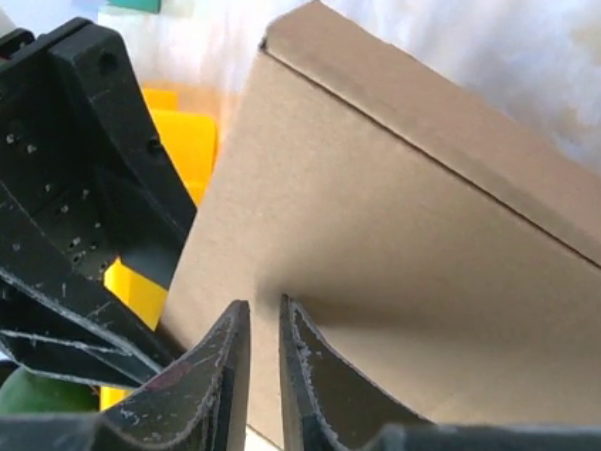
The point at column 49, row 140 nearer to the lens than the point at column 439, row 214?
no
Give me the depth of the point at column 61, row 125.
roughly 180mm
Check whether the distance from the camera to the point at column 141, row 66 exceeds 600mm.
no
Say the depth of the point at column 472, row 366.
roughly 124mm
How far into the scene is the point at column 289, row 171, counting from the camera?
roughly 119mm
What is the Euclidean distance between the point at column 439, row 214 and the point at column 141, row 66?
roughly 420mm
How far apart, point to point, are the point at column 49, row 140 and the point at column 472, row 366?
roughly 144mm
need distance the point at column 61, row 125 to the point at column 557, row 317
roughly 156mm
